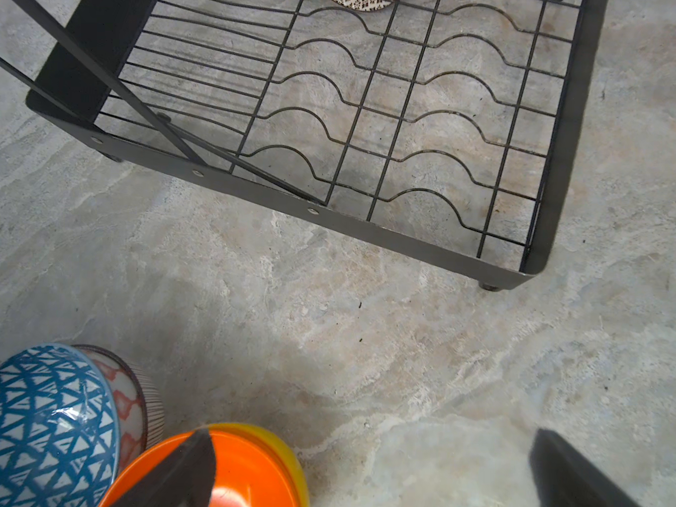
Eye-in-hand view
Q: is it lined up with the dish rack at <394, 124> within 2 cm or not
A: No.
Q: Sideways, where's the bowl at <36, 470> compared to the fingertips?
A: Left 22.7 cm.
Q: How far ahead of the fingertips is the bowl at <36, 470>, measured along the gripper's pointing direction?
A: 8.2 cm.
Q: please estimate depth for the dish rack
A: 29.6 cm.
Q: End effector frame, image vertical: up or down toward the bowl at <36, 470>?
A: Down.
